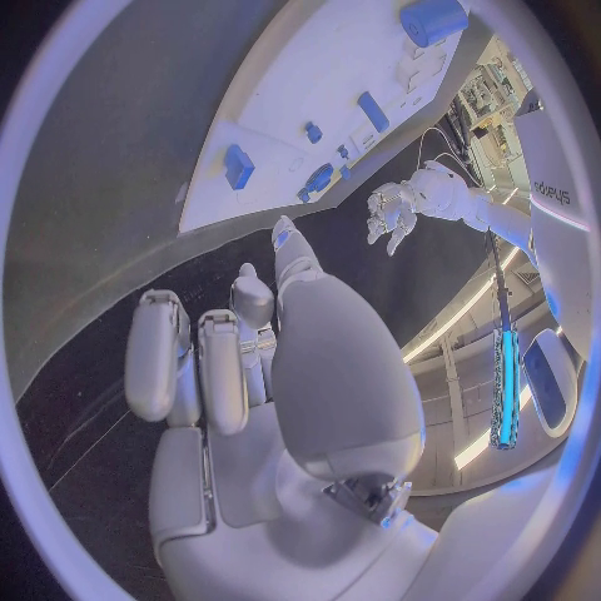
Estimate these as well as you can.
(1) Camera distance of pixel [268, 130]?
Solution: 4.1 inches.
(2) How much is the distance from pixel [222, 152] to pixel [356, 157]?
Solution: 13.3 inches.
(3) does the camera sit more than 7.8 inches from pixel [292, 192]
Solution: Yes.
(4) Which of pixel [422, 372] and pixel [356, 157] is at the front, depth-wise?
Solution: Pixel [356, 157].
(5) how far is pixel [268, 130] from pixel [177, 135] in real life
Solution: 2.7 inches.
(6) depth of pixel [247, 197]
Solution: 7.8 inches.
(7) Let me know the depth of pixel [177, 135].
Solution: 2.9 inches.
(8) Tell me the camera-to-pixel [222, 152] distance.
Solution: 4.3 inches.
